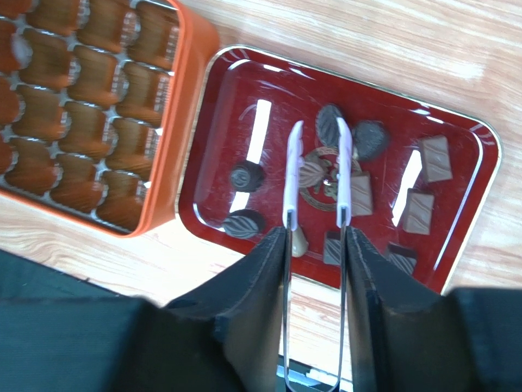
<question>With respect to the gripper, is the red tray located at x=460, y=212 located on the left or on the right?</question>
<answer>Right.</answer>
<question>Compute the distance between the fingertips and the chocolate located at x=418, y=211.</question>
<answer>15.4 cm.</answer>
